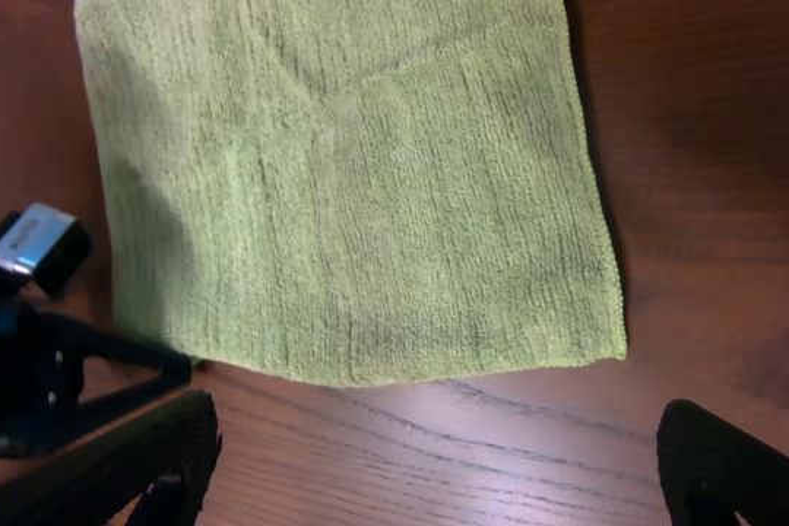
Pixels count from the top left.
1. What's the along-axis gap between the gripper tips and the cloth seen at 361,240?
The cloth seen at 361,240: 15.5 centimetres.
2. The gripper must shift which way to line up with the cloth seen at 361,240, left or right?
Should be left.
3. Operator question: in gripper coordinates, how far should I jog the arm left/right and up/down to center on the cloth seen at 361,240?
Move 3.8 centimetres left and 2.1 centimetres down.
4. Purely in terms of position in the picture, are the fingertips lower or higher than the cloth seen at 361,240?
The fingertips are lower in the picture.
